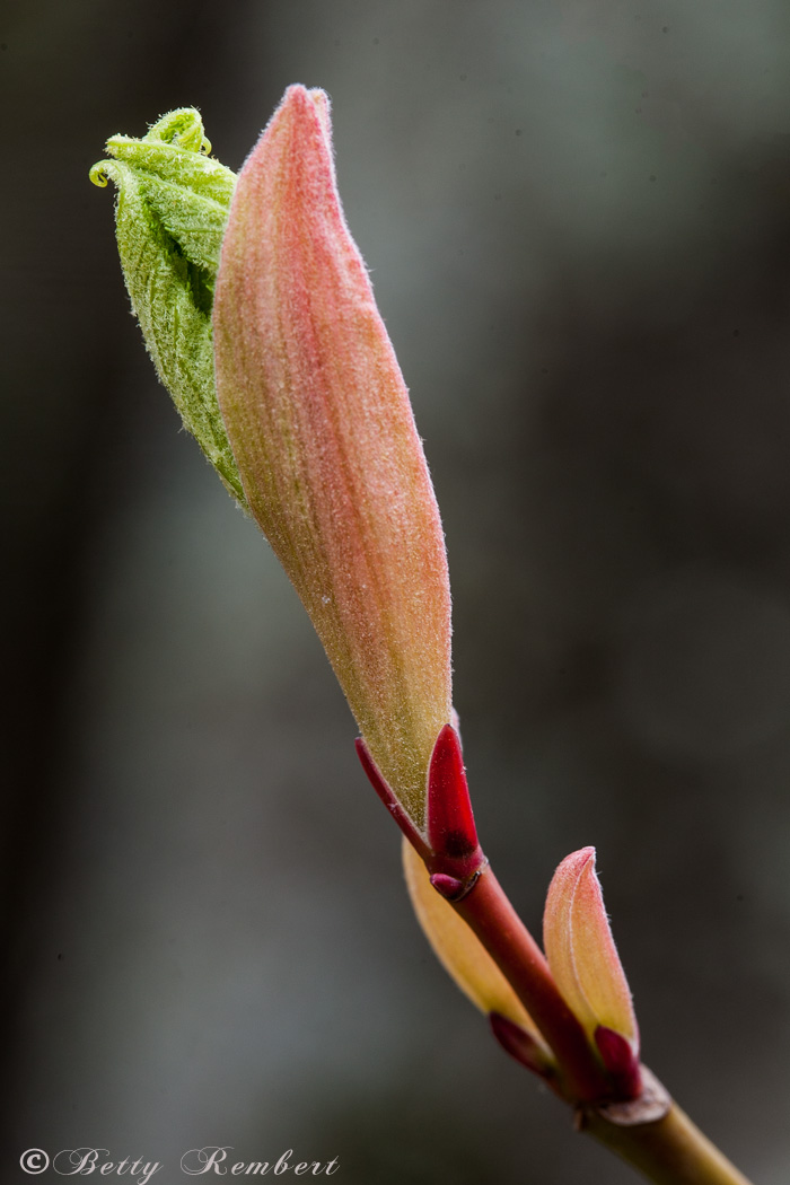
the pink and green gradient bud at (332, 442) to the reddish stem at (533, 984) straight line: 2.4 cm.
direct distance the small secondary bud at (591, 964)–the green emerging leaf at (175, 264): 3.4 cm.
distance between the dark red pointed scale at (449, 799) and the spot at pixel (252, 424): 1.8 cm.
the small secondary bud at (591, 964) distance to camera: 5.9 cm.
the reddish stem at (533, 984) depth value: 6.0 cm.
